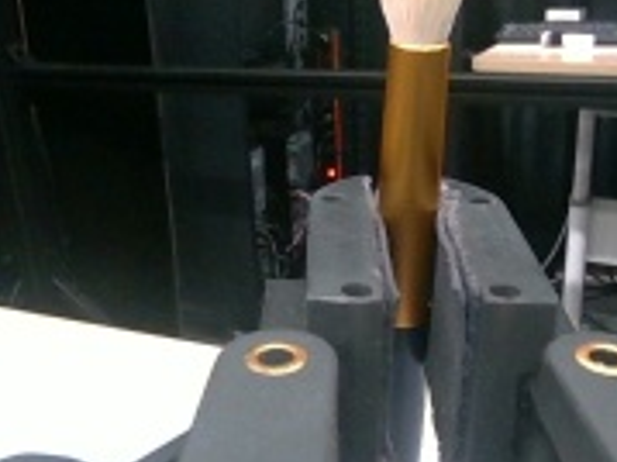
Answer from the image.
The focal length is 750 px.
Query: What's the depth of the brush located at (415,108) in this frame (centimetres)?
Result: It's about 9.8 cm away.
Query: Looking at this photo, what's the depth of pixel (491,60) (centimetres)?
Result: Estimated at 116.5 cm.
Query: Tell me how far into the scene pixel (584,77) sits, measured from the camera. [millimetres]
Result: That's 986 mm.
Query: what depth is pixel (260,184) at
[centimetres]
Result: That's 175.4 cm.
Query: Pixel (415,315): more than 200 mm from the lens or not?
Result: no
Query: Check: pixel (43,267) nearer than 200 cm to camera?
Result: yes
